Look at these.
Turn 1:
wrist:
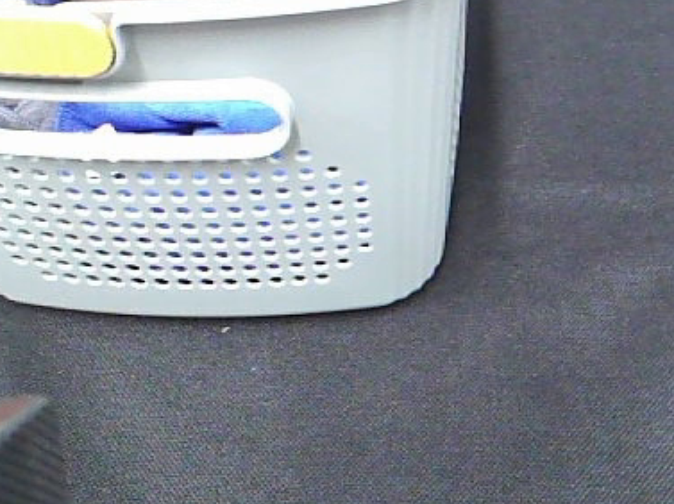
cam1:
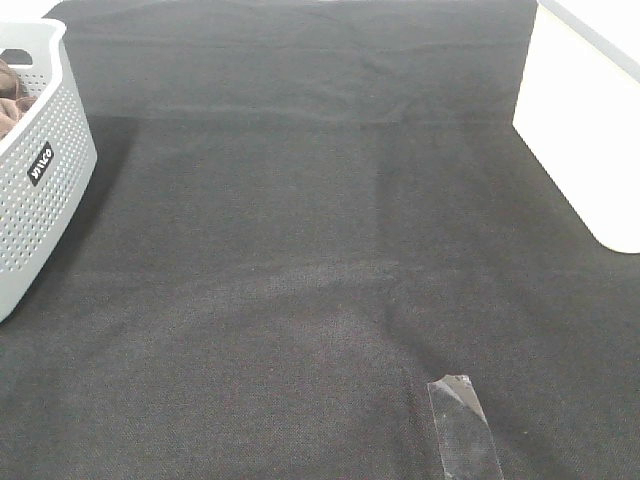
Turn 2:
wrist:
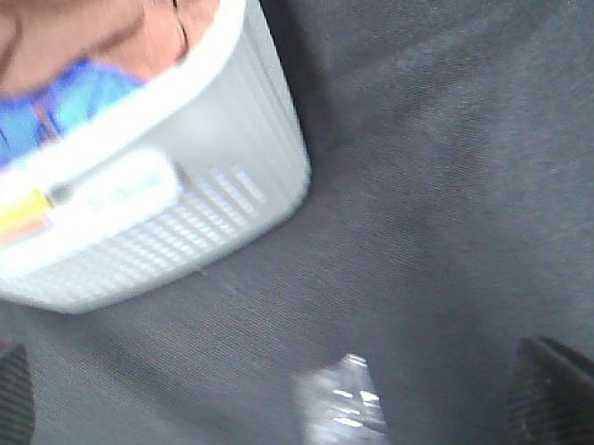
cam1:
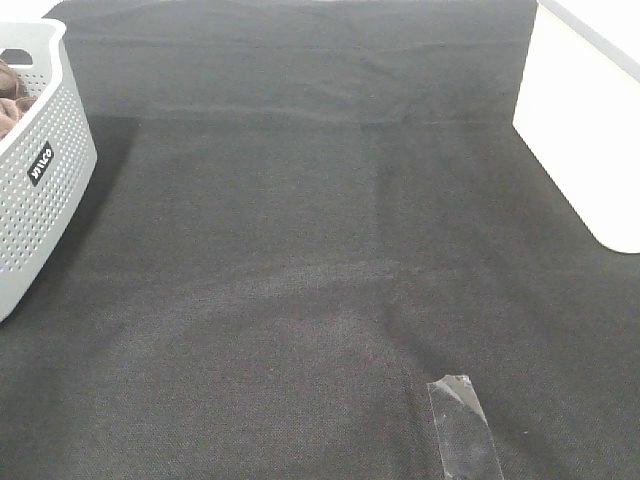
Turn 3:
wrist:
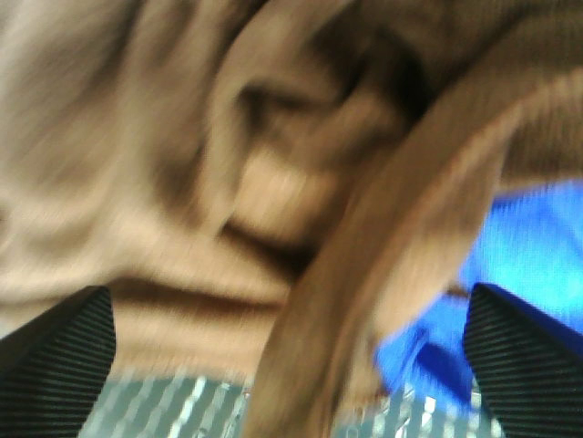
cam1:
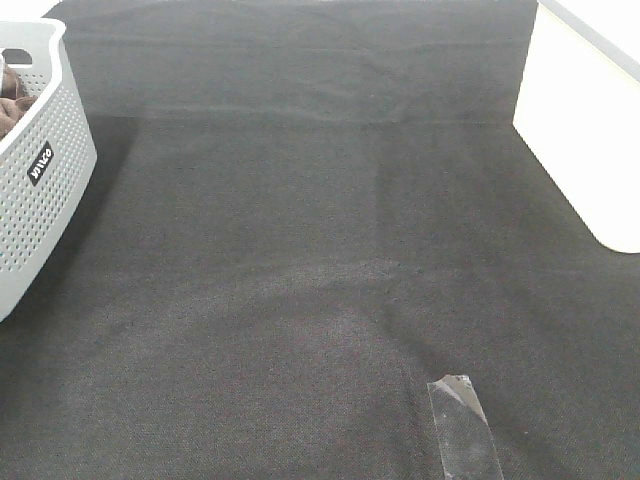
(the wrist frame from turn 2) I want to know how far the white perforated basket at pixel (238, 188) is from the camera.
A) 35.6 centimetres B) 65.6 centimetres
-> A
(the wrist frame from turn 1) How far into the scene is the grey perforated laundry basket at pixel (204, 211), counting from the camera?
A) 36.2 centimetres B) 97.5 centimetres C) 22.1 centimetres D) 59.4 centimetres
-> A
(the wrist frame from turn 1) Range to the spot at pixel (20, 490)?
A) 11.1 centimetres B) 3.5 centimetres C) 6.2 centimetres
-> A
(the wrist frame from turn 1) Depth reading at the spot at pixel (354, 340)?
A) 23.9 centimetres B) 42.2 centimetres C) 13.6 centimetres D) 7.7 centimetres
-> B
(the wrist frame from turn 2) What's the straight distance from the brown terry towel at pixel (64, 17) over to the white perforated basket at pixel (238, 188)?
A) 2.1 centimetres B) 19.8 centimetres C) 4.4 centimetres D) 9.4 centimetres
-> B
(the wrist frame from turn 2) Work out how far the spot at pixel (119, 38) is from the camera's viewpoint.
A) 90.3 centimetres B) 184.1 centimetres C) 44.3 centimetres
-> C
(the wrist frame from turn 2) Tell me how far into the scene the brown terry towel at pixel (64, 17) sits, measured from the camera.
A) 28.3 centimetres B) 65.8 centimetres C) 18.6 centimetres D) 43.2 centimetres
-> D
